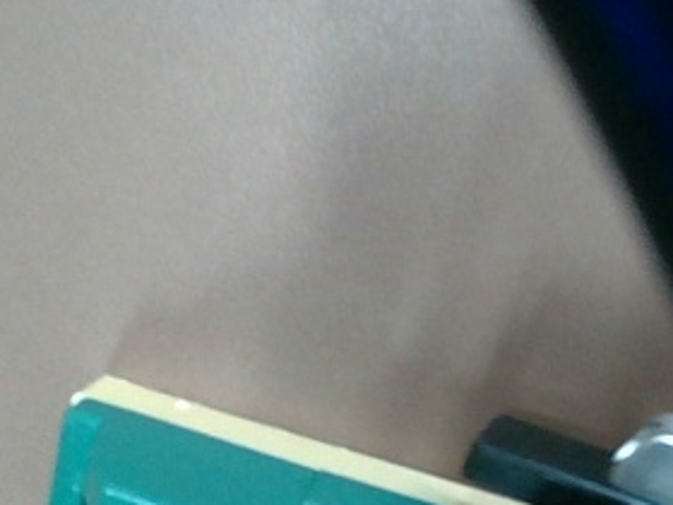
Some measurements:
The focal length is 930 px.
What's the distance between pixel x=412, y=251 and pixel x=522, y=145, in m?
0.029
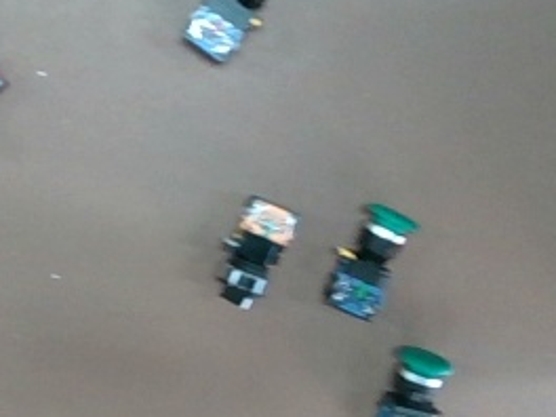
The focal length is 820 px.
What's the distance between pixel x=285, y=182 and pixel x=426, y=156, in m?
0.102
